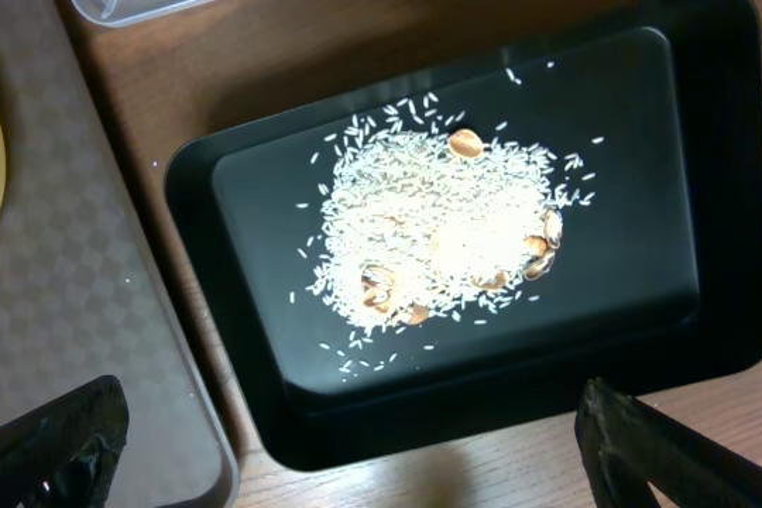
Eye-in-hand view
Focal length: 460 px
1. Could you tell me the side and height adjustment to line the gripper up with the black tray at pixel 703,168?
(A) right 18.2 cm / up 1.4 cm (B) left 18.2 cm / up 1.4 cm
(A) right 18.2 cm / up 1.4 cm
